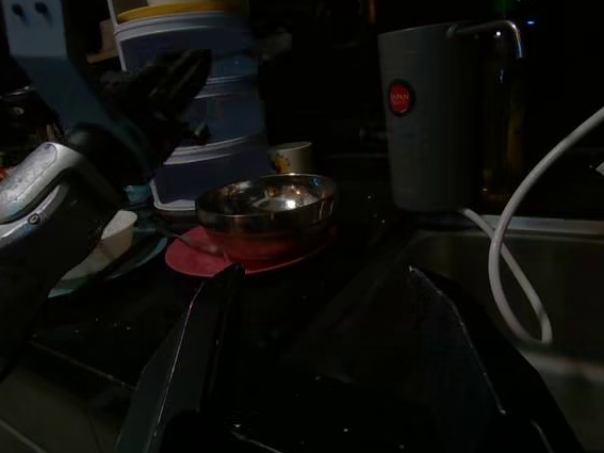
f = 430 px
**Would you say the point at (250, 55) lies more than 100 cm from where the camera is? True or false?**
false

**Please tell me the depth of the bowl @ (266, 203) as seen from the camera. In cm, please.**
55.2 cm

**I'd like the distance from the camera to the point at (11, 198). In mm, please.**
217 mm

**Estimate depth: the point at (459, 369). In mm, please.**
82 mm

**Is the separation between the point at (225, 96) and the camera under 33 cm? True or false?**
false

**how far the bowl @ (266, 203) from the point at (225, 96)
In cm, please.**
26.3 cm

